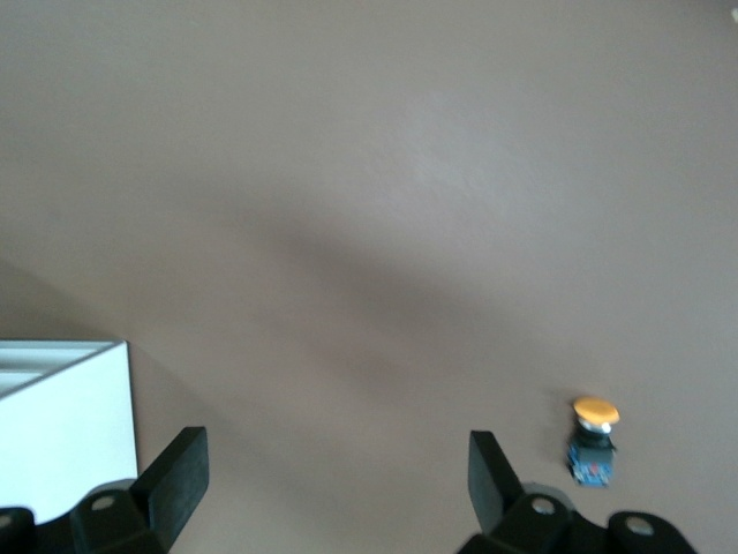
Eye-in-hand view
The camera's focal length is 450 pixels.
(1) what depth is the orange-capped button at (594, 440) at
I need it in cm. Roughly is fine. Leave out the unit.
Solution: 43
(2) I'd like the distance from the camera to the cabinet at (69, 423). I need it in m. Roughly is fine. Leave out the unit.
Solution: 0.40
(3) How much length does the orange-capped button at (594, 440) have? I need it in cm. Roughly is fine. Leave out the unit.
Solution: 9
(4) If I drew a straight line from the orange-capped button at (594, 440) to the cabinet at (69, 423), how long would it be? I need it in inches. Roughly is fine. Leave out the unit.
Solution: 20
